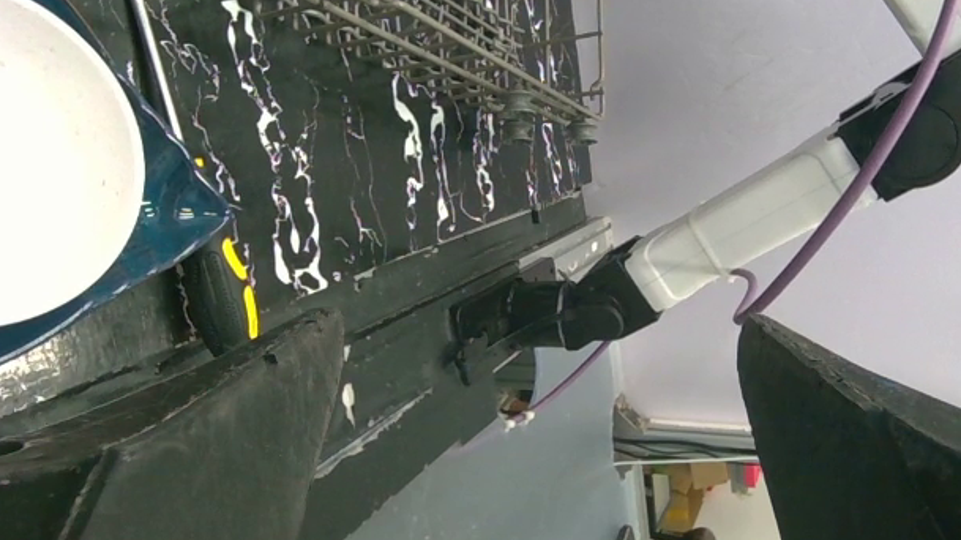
**Question:** After a horizontal flip of this photo, the yellow-and-black screwdriver at [218, 291] would be on which side of the gripper: right or left?
**Answer:** right

**Question:** Say someone nudges the yellow-and-black screwdriver at [218, 291] straight away from the middle of the picture. Would it slide right or left?
**Answer:** left

